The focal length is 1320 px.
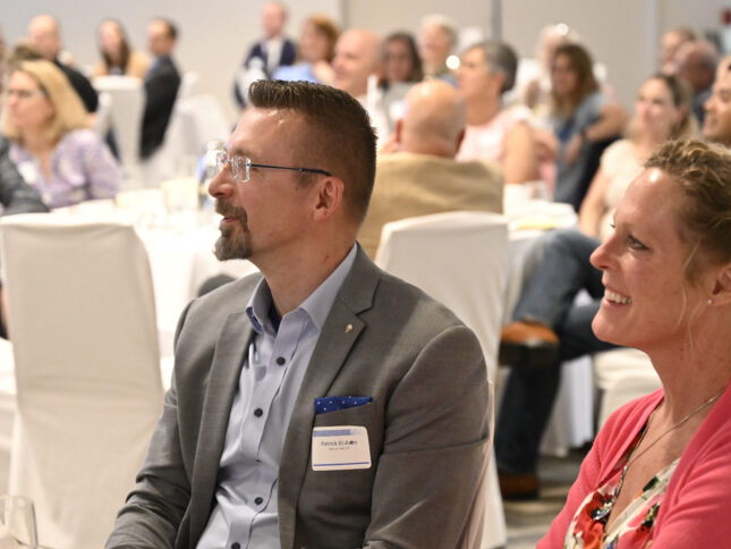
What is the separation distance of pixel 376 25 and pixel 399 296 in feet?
42.6

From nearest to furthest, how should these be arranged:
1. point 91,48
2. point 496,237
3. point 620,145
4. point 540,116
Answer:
1. point 496,237
2. point 620,145
3. point 540,116
4. point 91,48

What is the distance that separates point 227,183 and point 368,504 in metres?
0.58

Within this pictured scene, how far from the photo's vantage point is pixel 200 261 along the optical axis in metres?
4.48

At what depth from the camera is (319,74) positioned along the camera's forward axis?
967cm

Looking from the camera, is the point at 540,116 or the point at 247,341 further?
the point at 540,116

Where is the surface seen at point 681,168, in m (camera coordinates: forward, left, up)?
(1.66, -0.40, 0.13)

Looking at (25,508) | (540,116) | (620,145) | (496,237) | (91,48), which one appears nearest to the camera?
(25,508)

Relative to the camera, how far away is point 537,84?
9.30 m

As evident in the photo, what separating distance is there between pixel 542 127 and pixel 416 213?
3.70 m

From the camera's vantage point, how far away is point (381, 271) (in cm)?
216

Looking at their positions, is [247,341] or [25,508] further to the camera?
[247,341]

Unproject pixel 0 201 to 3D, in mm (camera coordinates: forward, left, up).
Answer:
(5303, 1445, 289)

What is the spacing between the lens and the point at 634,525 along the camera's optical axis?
162cm

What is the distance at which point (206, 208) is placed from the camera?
5020 millimetres

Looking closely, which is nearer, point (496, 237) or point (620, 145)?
point (496, 237)

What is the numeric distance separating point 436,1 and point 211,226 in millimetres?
10308

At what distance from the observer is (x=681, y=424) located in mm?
1686

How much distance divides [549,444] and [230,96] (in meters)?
10.4

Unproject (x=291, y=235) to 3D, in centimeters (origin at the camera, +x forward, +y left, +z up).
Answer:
(216, 12, 6)

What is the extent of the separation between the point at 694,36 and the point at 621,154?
5.18 m

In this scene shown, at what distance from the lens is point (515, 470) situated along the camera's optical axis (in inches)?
179

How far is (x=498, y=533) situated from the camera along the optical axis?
397 centimetres
